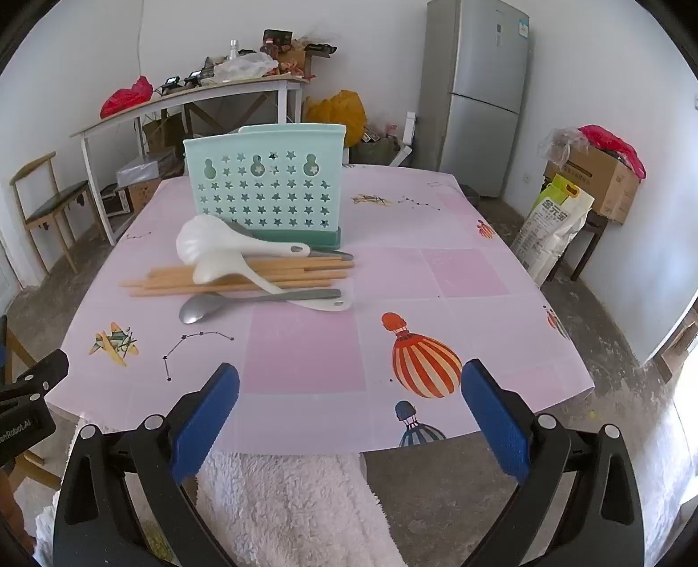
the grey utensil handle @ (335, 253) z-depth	0.318 metres.
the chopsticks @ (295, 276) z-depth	0.286 metres.
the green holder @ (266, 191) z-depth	0.287 metres.
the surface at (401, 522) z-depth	0.387 metres.
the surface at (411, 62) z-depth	1.640 metres.
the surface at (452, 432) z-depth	0.171 metres.
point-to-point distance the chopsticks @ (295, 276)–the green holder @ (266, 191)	0.103 metres.
